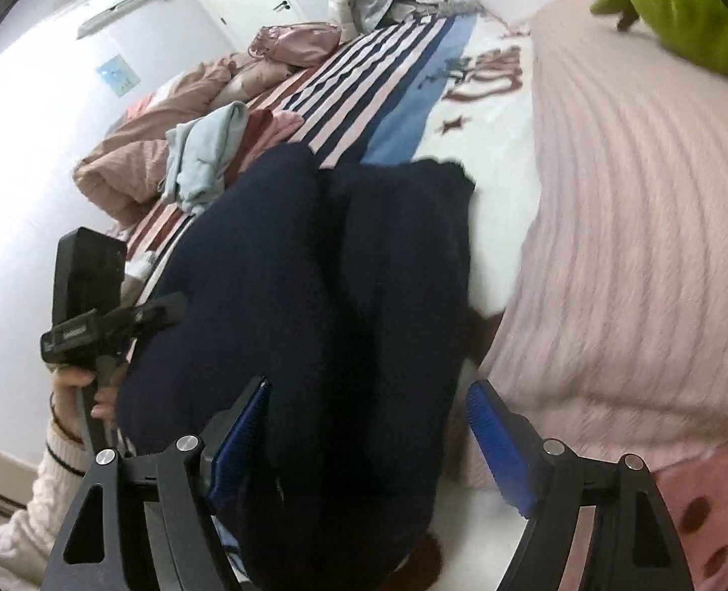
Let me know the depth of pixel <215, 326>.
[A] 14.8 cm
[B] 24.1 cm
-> [A]
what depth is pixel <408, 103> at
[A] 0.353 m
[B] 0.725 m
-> [A]
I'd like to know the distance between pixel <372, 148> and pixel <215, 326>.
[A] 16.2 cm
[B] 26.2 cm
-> [B]
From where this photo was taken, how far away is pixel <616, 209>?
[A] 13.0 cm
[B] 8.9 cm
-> [B]
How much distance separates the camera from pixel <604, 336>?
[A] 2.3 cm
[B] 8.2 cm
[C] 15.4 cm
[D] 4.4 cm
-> [B]
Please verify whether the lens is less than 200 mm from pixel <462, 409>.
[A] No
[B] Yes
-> [B]
